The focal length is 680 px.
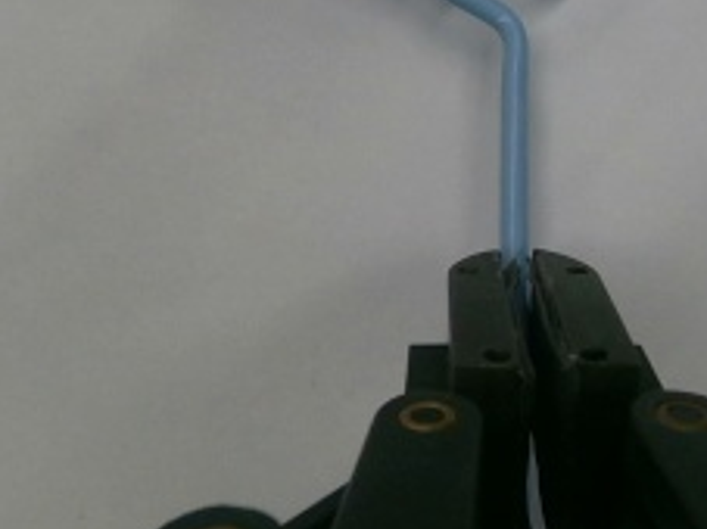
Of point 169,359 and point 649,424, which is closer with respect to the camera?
point 649,424

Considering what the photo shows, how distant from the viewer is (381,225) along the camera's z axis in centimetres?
11.3

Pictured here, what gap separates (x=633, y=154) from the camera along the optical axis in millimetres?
108

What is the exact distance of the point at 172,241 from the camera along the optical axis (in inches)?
4.66

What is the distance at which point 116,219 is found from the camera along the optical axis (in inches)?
4.75

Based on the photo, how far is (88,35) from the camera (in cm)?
12.7

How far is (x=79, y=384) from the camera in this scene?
11.7 cm

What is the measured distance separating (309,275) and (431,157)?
2.8cm

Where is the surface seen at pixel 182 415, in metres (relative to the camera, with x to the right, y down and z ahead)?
(-0.027, 0.025, 0.114)

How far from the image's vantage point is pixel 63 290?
12.0 centimetres

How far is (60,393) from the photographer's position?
0.385 feet

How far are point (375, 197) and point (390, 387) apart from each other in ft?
0.104

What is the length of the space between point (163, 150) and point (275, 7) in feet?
0.105

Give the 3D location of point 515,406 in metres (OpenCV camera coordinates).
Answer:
(0.017, 0.015, 0.069)

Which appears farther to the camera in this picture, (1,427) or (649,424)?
(1,427)

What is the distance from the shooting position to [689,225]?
10.5 cm

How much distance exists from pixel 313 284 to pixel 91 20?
6.3 cm

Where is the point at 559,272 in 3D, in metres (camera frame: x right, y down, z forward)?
(0.027, 0.001, 0.086)

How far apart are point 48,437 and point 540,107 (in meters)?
0.098

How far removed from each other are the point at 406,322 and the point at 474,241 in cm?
1.8
